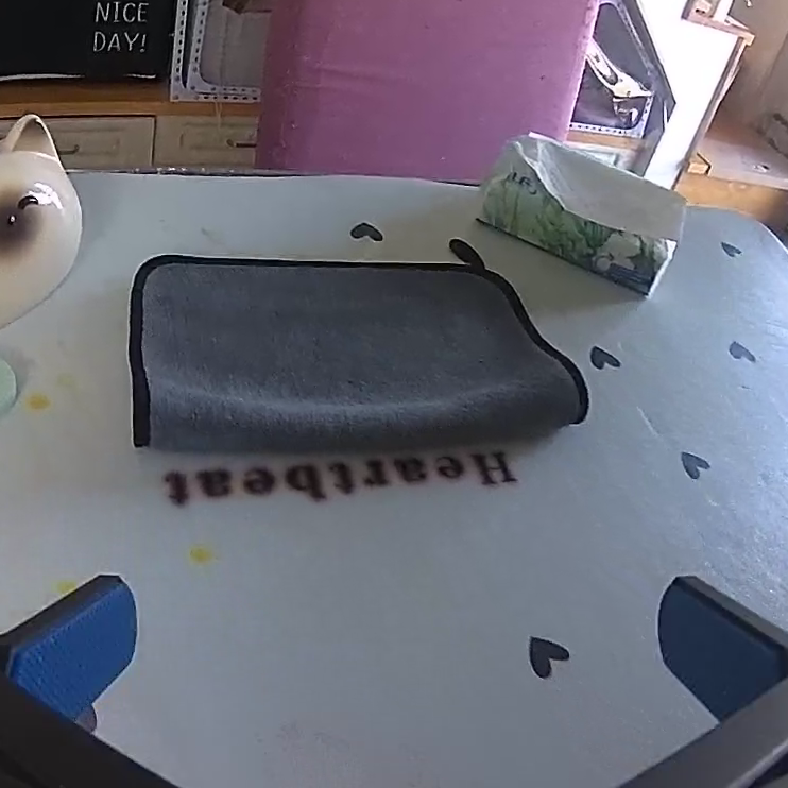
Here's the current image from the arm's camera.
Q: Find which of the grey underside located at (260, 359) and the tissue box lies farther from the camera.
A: the tissue box
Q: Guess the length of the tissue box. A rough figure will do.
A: 176 millimetres
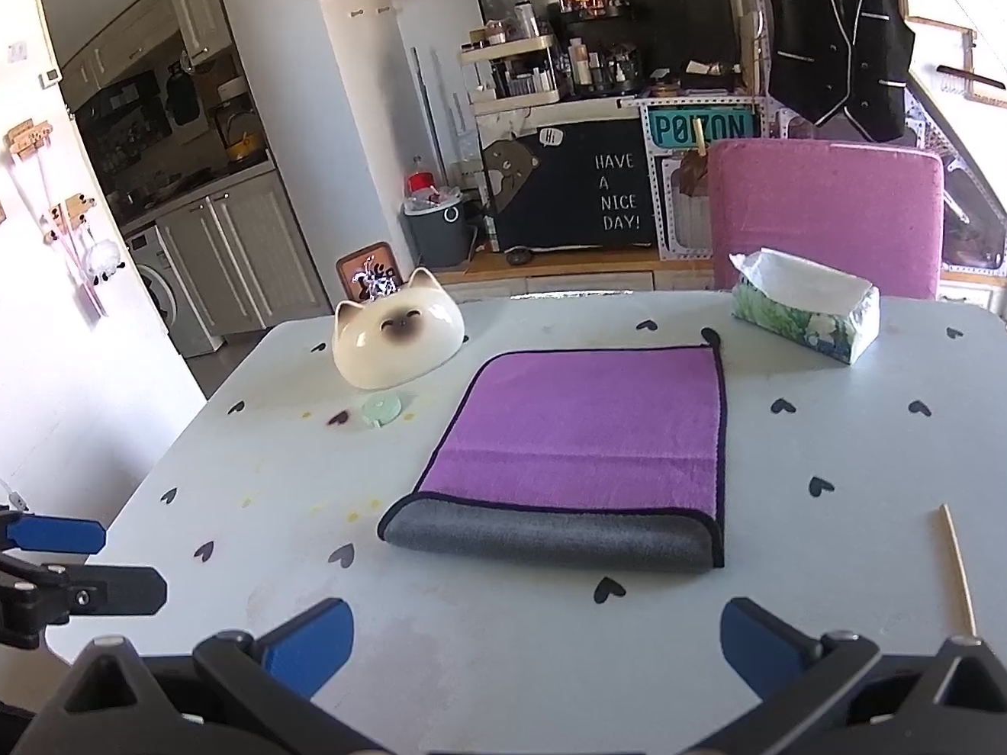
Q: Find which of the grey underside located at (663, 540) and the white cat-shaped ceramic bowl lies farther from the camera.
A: the white cat-shaped ceramic bowl
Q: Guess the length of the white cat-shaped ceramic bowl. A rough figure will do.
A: 175 millimetres
